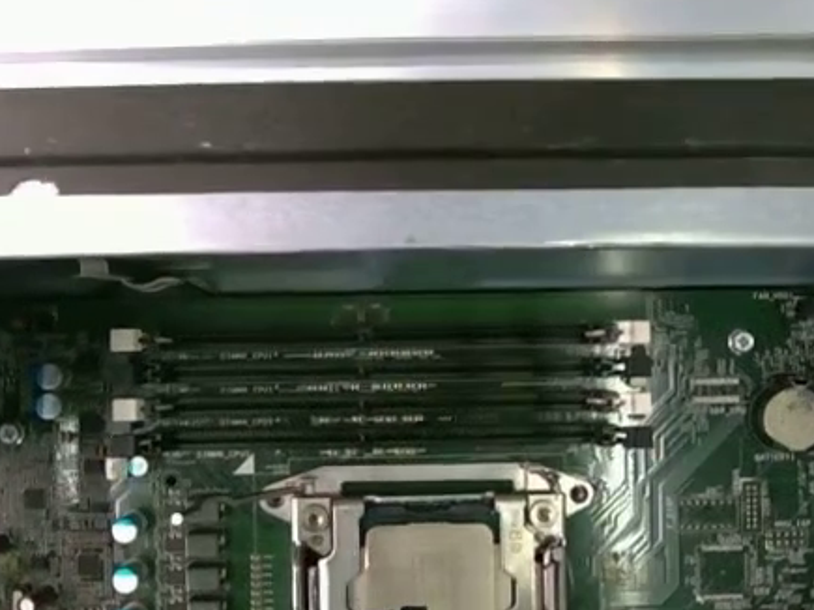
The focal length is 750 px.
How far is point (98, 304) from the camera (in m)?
0.230
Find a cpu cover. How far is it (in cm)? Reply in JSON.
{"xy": [324, 562], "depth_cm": 22.2}
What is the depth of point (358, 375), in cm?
22.9
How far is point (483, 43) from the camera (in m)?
0.256
